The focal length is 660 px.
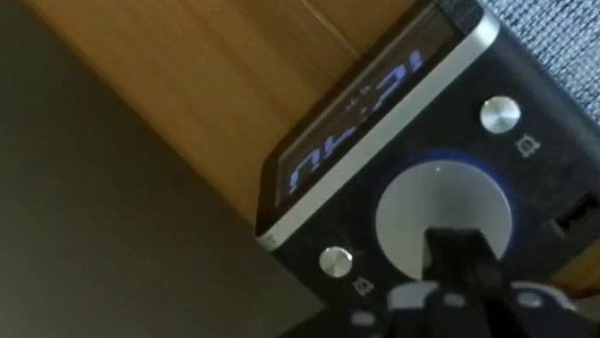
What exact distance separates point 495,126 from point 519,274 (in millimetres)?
45

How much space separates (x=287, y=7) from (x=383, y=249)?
0.335 feet

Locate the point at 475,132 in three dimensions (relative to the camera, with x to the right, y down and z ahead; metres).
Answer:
(0.048, -0.010, 0.179)

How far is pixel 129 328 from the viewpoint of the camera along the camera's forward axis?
49.4cm

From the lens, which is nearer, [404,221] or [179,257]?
[404,221]

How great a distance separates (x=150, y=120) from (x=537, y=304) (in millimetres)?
187

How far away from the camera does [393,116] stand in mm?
183

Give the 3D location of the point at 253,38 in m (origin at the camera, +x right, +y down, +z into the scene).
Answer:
(-0.017, -0.049, 0.251)

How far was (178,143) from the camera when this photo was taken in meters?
0.270

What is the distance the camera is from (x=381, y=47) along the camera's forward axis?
227 mm

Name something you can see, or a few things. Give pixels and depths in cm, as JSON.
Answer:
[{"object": "black alarm clock", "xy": [539, 196], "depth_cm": 18.1}, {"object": "large round silver button", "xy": [424, 200], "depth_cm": 18.5}]

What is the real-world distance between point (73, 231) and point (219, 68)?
0.981 feet

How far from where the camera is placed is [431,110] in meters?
0.180

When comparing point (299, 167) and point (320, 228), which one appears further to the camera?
point (299, 167)

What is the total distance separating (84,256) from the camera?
0.501m

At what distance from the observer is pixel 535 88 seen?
0.572ft

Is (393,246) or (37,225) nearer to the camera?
(393,246)

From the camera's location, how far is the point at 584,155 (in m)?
0.176
